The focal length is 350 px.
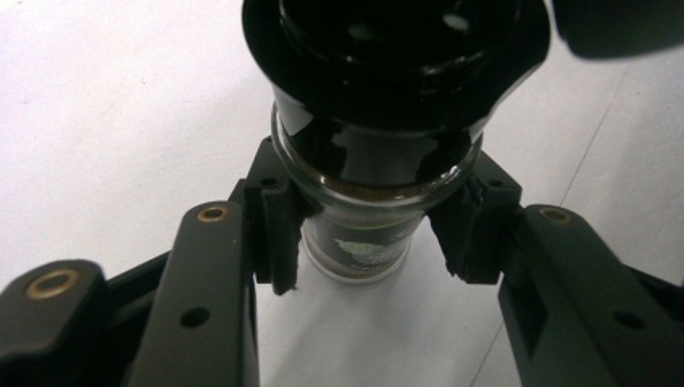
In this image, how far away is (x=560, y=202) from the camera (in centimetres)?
14.6

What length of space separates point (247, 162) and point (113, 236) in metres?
0.060

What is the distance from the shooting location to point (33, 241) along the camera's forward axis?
0.446 ft

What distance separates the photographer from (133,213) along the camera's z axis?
14.1 centimetres

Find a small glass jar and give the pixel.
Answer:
(360, 171)

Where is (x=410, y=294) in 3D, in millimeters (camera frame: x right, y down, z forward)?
(26, 38, 129)

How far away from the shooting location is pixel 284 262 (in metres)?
0.062

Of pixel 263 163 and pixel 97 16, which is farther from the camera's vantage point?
pixel 97 16

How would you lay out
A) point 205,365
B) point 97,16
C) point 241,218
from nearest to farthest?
point 205,365 → point 241,218 → point 97,16

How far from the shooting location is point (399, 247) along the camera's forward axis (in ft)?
0.296

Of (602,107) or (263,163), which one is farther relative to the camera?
(602,107)

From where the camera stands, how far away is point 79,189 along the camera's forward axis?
145 mm

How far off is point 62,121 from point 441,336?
188 millimetres

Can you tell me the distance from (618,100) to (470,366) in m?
0.148

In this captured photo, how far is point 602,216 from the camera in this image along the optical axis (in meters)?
0.143

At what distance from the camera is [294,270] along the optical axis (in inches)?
2.52

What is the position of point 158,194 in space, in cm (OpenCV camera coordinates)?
(-7.6, 0.1, 14.5)
